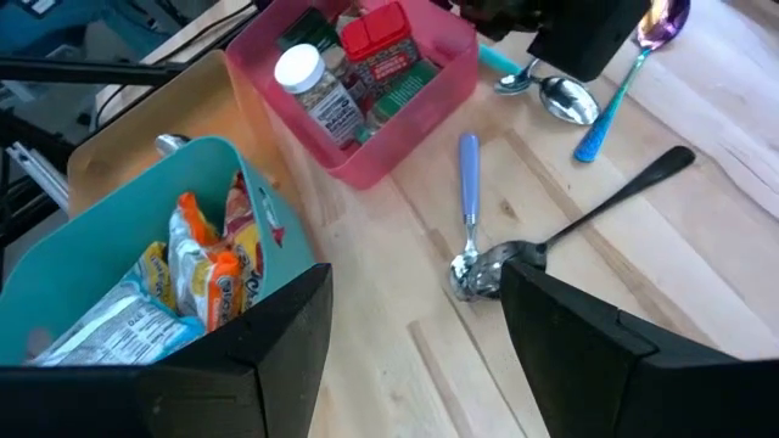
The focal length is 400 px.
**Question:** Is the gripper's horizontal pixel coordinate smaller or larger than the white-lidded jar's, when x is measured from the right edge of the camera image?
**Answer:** smaller

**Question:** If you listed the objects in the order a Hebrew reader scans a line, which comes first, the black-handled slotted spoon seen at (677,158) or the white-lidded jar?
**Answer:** the black-handled slotted spoon

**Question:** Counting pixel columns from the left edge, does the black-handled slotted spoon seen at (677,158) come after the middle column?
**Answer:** yes

